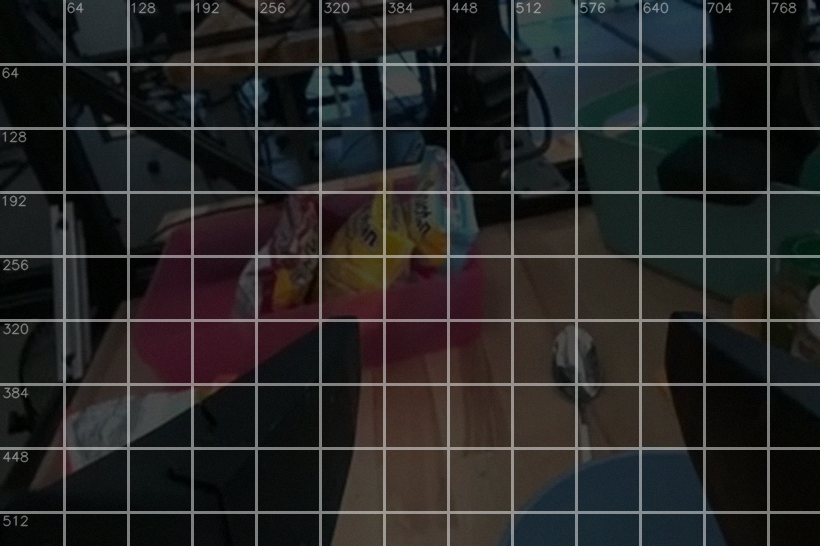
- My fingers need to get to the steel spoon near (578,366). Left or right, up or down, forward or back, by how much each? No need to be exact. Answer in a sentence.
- I can touch the steel spoon near (578,366) with my fingertips by moving 6 cm to the right, 18 cm down and 29 cm forward.
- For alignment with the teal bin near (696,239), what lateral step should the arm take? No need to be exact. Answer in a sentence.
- Laterally, the teal bin near (696,239) lies away from the gripper tips by 16 cm to the right.
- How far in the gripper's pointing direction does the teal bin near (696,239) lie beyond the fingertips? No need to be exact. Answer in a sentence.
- For the fingertips to be even with the teal bin near (696,239), the arm must advance 37 cm.
